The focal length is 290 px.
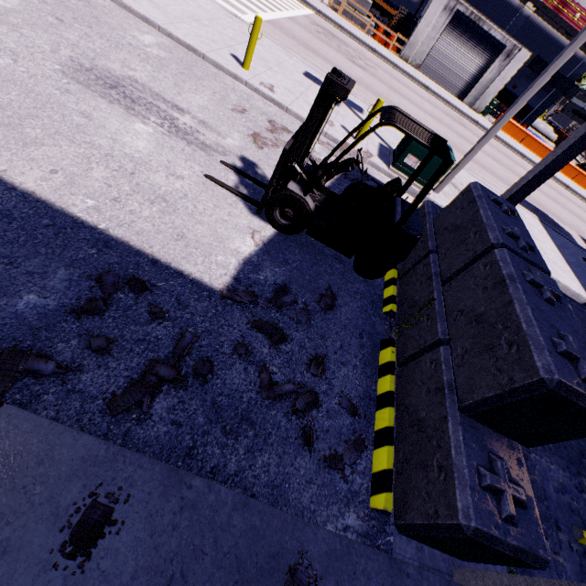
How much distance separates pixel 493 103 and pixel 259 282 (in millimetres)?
34043

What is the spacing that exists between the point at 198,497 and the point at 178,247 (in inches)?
112

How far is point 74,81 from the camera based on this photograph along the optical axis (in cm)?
496

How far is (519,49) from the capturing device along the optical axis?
77.0 ft

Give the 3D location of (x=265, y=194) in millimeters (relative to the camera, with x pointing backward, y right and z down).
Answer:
(-4582, -437, -1539)

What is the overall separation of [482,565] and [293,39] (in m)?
18.6

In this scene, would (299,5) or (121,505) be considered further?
(299,5)

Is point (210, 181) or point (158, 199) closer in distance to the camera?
point (158, 199)

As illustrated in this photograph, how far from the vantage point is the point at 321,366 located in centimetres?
379

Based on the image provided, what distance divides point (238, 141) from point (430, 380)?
5.71 m

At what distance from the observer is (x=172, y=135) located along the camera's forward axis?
5.27 metres

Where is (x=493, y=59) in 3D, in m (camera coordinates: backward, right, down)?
(-24.58, 16.86, -19.55)

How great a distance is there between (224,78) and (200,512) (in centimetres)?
919

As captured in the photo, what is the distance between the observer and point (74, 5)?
21.3 feet

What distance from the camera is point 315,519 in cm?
277

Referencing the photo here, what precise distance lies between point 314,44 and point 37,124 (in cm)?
1621

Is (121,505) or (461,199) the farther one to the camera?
(461,199)

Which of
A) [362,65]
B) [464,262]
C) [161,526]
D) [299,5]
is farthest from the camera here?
[299,5]

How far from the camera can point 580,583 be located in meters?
2.27

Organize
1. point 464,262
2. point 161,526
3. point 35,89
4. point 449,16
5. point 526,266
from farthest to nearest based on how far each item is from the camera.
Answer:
point 449,16 → point 35,89 → point 464,262 → point 526,266 → point 161,526

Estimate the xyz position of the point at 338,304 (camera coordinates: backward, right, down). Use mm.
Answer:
(-4594, 711, 179)

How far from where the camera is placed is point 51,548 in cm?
183

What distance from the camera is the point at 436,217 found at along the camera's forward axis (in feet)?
18.4
